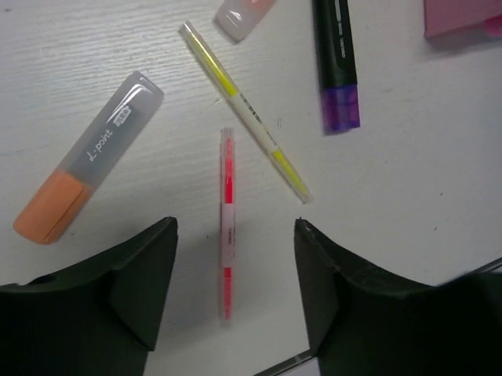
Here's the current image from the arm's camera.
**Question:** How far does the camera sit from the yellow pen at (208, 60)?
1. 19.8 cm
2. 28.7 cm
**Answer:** 1. 19.8 cm

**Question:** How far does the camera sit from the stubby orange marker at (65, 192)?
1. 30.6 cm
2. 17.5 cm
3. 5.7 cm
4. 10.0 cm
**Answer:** 2. 17.5 cm

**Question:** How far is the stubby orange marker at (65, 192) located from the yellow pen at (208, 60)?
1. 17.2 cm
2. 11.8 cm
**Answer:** 2. 11.8 cm

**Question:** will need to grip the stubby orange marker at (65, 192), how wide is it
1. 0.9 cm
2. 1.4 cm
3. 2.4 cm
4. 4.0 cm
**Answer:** 3. 2.4 cm

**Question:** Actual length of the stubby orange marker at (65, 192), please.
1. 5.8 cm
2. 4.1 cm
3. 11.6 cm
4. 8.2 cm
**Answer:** 3. 11.6 cm

